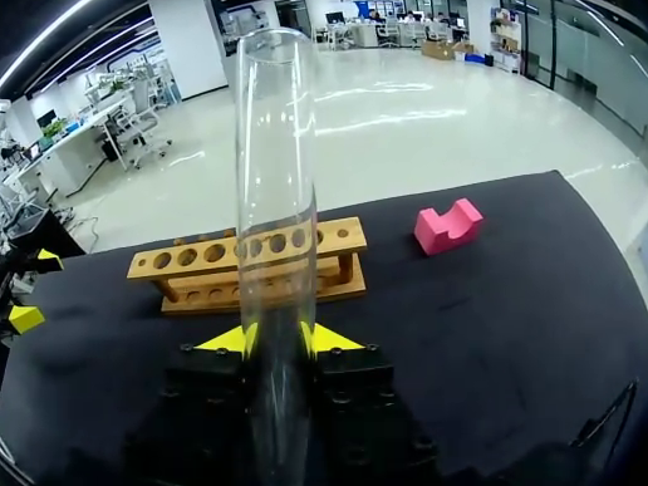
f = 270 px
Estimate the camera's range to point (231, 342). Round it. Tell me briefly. 0.09 meters.
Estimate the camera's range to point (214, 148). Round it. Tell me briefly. 2.30 meters.
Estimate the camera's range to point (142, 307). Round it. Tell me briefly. 0.28 meters.
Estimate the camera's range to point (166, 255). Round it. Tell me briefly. 0.23 meters.
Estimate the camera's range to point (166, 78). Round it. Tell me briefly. 3.55 meters.
